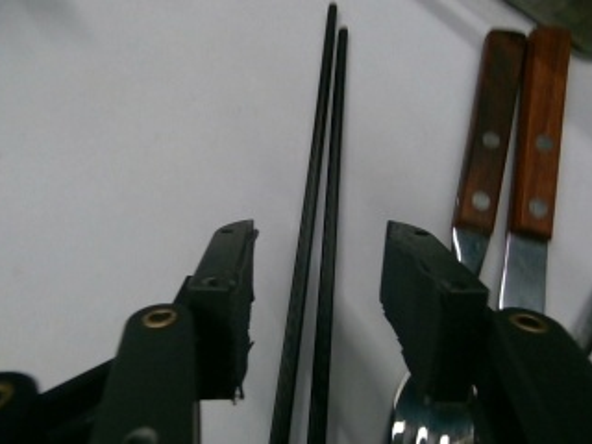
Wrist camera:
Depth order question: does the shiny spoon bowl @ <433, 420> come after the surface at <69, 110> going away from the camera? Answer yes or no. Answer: no
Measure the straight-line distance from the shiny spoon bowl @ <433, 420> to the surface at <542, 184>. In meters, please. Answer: My estimate is 0.088 m.
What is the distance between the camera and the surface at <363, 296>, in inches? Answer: About 5.4 in from the camera.
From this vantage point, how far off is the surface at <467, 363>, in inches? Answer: I'd say 2.8 in.
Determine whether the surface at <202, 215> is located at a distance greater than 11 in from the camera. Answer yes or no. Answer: no
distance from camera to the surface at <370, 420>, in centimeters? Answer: The camera is 12.0 cm from the surface at <370, 420>.
